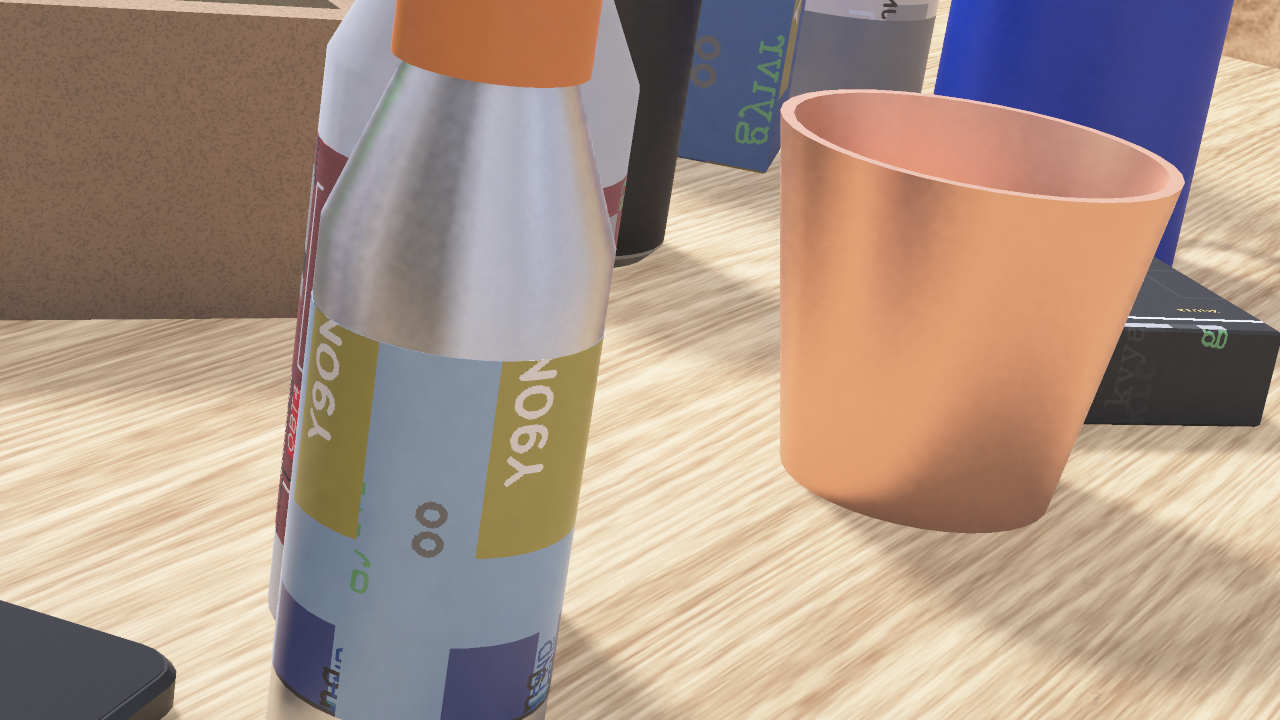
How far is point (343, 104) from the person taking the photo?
38.8 cm

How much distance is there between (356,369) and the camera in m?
0.345

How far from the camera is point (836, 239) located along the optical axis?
0.494 metres

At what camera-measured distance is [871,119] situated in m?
0.549

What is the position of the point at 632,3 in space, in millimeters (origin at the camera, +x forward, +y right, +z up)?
(628, -2, 95)

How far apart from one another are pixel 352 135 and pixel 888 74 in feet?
1.704

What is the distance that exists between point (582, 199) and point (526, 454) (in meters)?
0.039

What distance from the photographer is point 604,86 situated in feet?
1.273

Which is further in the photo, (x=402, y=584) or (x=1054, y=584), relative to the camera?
(x=1054, y=584)

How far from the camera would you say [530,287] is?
340mm

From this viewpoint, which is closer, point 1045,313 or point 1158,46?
point 1045,313

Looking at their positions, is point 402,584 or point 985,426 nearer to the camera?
point 402,584

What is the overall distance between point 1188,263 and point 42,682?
48.2 cm

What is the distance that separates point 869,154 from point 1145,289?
0.368ft

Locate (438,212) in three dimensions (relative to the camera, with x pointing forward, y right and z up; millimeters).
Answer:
(337, -29, 21)

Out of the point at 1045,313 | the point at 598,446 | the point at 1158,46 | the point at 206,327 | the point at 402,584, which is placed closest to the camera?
the point at 402,584

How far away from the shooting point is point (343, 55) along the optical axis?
1.275ft

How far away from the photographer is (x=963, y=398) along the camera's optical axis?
49.5cm

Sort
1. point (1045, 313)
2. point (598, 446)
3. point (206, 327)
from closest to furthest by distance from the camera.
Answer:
1. point (1045, 313)
2. point (598, 446)
3. point (206, 327)

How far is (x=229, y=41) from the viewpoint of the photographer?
1.797 feet

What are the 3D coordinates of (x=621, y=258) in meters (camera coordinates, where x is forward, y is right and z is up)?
(0.656, -0.005, 0.028)

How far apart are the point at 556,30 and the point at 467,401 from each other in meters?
0.055

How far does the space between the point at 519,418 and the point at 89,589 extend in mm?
117
